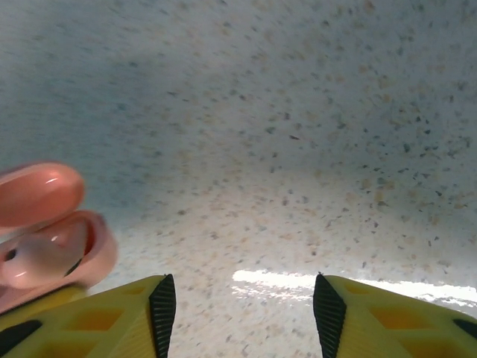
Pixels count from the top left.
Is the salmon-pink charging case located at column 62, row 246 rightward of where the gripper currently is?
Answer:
nope
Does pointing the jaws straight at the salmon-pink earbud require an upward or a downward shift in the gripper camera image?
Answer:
up
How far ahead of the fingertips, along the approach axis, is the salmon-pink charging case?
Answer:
0.4 inches
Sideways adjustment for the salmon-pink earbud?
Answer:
left: 2.4 inches
